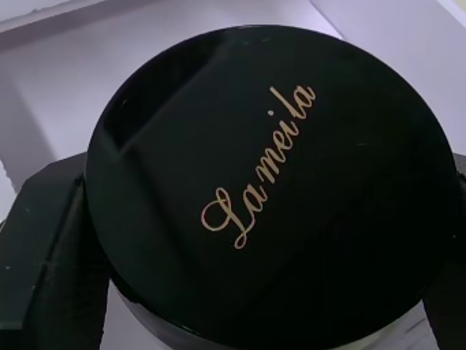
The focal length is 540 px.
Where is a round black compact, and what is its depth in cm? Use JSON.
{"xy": [272, 189], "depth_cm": 7.4}
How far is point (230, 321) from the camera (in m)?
0.067
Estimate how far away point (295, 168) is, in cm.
7.6
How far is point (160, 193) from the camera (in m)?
0.074
